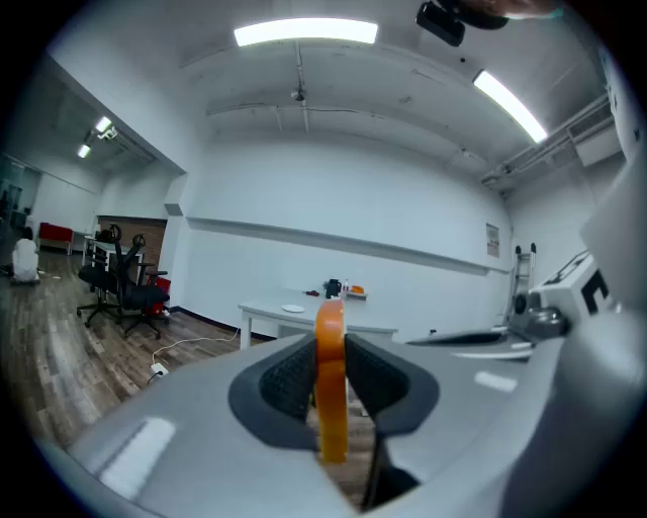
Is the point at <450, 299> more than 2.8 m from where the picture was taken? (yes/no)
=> no
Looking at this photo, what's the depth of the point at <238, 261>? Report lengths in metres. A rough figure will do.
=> About 1.8 m from the camera.
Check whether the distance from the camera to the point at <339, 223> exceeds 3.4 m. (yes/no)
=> no
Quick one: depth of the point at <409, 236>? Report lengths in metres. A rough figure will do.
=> That's 1.7 m.
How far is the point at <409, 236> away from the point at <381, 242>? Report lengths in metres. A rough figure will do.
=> approx 0.4 m
